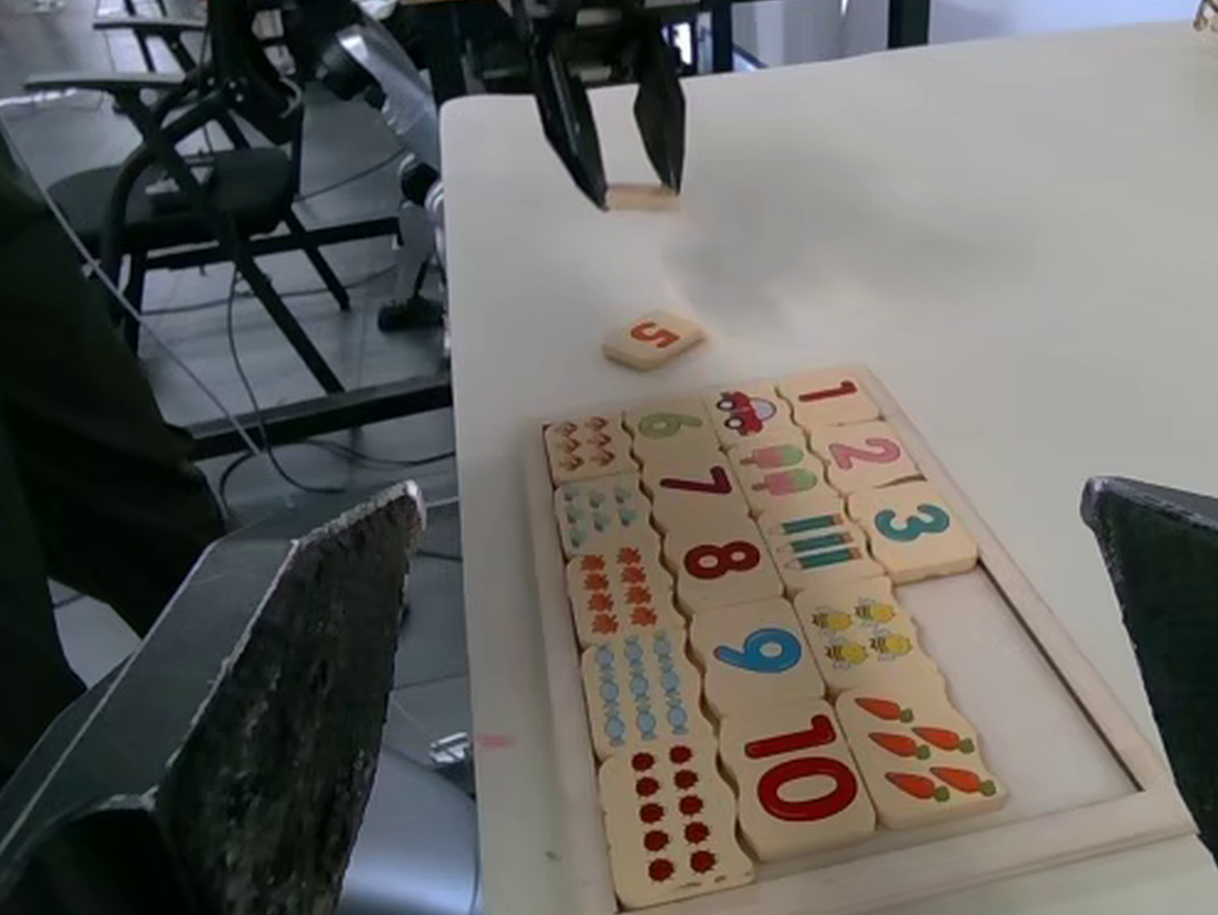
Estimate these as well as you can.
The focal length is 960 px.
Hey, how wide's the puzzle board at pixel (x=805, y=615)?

12.9 cm

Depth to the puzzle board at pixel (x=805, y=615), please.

25.1 cm

